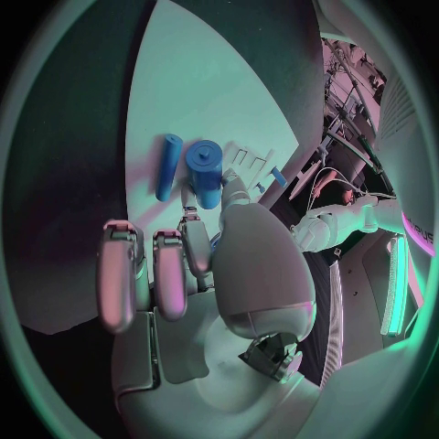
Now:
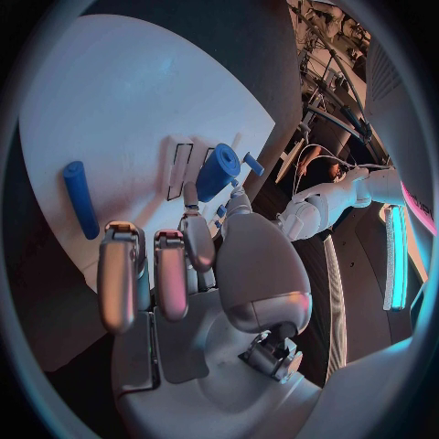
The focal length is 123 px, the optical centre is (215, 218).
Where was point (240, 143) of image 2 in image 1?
[272, 157]
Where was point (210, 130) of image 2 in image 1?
[255, 142]
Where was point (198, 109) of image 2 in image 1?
[251, 125]
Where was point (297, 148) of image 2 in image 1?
[314, 169]
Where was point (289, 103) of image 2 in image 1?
[312, 128]
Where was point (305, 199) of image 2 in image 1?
[318, 216]
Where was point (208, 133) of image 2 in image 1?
[253, 144]
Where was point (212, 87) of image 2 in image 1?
[263, 111]
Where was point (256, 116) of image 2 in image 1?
[286, 136]
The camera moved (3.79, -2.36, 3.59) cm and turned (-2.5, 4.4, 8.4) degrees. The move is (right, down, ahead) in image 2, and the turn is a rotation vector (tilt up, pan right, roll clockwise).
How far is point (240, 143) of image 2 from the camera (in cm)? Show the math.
Match in image 1: (272, 157)
Lens distortion: too large to triangulate
Estimated depth ≈ 19.4 cm
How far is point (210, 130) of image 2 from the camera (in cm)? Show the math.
Match in image 1: (255, 142)
Lens distortion: too large to triangulate
Estimated depth ≈ 12.9 cm
